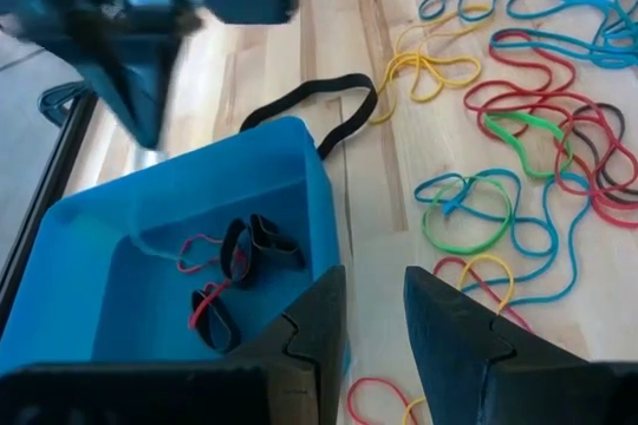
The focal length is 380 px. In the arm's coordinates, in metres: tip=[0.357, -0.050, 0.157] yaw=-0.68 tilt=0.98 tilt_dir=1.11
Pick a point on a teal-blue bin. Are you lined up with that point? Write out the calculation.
Teal-blue bin: pixel (103, 300)
Where the gripper would land if it went straight down: (436, 381)
Error right in the picture ≈ -0.292 m
Error up in the picture ≈ 0.086 m
Picture right, in the arm's axes = (cos(yaw), sin(yaw)) = (cos(-0.68), sin(-0.68)) = (0.778, -0.629)
Picture up, in the arm's axes = (-sin(yaw), cos(yaw)) = (0.629, 0.778)
Move = error right × picture right + error up × picture up = -0.292 × (0.778, -0.629) + 0.086 × (0.629, 0.778) = (-0.173, 0.251) m
Target = tip + move = (0.357, -0.050) + (-0.173, 0.251) = (0.184, 0.201) m
Distance to move = √((-0.173)² + 0.251²) = 0.305 m
Lined up (within 0.02 m)? 0.305 ≥ 0.02, so no
